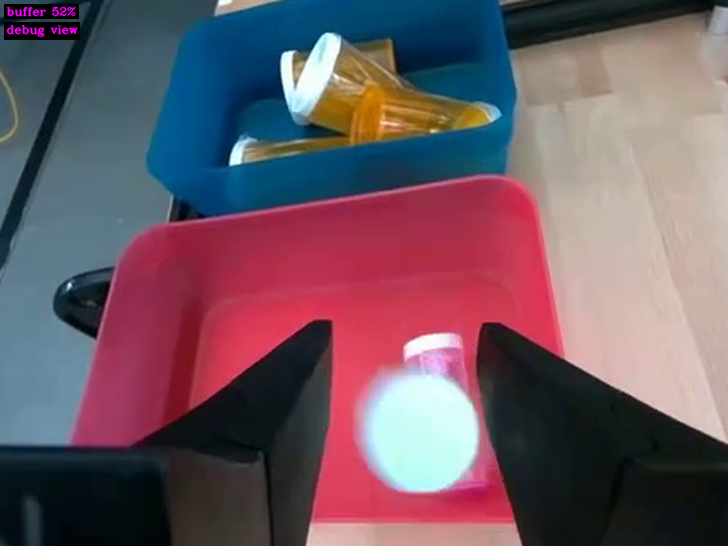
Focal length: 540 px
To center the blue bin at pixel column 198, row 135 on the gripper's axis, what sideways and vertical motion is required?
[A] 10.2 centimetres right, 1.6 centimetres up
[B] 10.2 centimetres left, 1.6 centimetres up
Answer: [B]
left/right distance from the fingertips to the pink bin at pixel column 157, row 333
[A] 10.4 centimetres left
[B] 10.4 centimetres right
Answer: [A]
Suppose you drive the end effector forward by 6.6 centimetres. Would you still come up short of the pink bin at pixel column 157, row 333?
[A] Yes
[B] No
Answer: [A]
